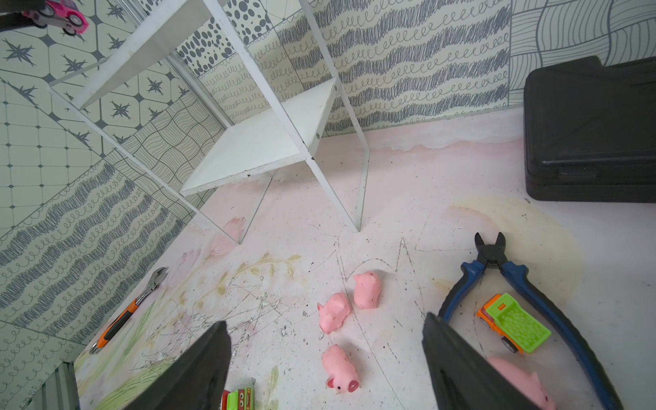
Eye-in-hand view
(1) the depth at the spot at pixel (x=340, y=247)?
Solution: ~37.7 cm
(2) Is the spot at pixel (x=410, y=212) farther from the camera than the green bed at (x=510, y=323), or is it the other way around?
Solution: the spot at pixel (x=410, y=212)
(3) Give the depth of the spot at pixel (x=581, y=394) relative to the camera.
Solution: ~17.4 cm
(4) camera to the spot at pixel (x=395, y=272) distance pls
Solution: ~30.5 cm
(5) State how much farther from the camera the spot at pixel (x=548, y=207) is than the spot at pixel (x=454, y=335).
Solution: ~18.8 cm
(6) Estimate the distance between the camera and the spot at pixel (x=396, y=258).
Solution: ~31.7 cm
